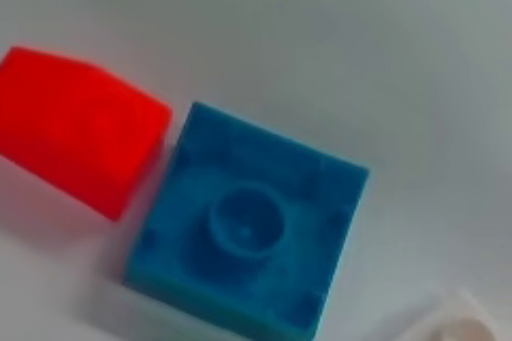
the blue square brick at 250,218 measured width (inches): 1.2
